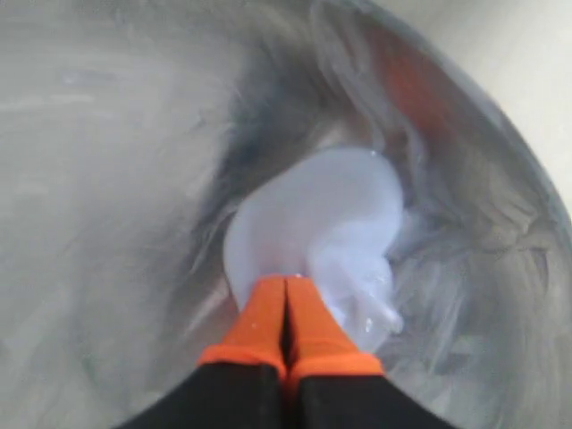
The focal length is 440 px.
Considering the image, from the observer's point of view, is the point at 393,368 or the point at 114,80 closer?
the point at 114,80

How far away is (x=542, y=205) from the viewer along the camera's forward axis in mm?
113

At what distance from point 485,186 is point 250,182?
0.062m

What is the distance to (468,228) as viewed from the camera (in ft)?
0.400

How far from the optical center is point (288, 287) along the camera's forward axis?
108 millimetres

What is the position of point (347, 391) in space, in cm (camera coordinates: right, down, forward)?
(1.0, 3.0, 6.9)

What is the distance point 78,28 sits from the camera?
0.342ft

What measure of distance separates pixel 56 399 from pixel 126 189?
0.066 metres

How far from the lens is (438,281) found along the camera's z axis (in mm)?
126

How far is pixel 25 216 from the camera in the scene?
0.115m

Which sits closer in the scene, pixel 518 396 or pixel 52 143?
pixel 52 143

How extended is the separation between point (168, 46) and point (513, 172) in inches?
3.58

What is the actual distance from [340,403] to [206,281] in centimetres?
6.6

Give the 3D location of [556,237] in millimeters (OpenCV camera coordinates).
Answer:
(71, 11, 115)

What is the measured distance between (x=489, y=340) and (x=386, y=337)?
0.100 feet

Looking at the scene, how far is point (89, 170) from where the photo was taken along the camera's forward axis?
11.4 centimetres

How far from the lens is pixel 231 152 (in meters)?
0.115

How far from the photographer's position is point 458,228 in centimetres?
12.2

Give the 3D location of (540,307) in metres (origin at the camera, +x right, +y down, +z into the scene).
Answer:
(0.072, 0.032, 0.125)

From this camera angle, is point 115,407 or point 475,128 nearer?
point 475,128

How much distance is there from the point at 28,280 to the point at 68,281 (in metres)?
0.010
